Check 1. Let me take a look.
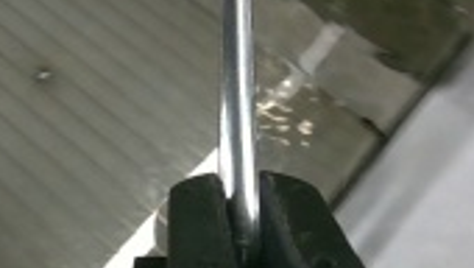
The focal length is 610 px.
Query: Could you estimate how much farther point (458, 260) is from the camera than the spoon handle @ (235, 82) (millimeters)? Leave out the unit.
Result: 133
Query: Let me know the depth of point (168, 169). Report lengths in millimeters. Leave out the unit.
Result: 240
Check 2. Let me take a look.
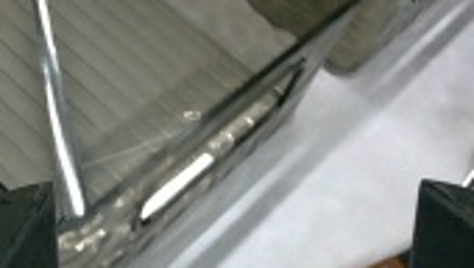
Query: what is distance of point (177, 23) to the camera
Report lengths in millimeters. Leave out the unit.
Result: 296
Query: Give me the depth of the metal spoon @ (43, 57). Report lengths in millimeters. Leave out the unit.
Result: 263
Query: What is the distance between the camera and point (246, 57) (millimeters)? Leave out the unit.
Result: 289
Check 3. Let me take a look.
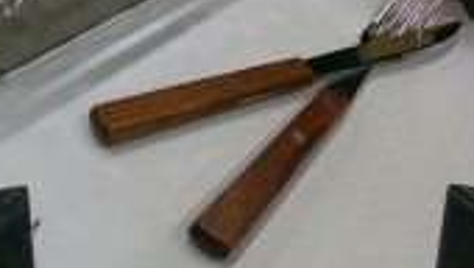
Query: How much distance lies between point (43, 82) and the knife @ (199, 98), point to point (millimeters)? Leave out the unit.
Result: 62
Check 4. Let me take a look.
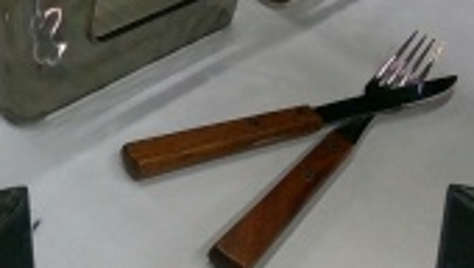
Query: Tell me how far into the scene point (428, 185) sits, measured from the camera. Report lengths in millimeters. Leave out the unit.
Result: 293
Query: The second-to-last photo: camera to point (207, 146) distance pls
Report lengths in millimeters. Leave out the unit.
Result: 235
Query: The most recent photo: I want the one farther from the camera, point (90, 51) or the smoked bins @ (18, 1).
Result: point (90, 51)
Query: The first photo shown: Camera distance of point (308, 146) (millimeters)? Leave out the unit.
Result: 252
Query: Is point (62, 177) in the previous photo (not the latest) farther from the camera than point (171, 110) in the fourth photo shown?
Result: no
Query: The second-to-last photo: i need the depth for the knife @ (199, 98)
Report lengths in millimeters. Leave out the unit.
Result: 236
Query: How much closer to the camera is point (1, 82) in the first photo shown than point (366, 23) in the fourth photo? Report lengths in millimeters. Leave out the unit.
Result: 137
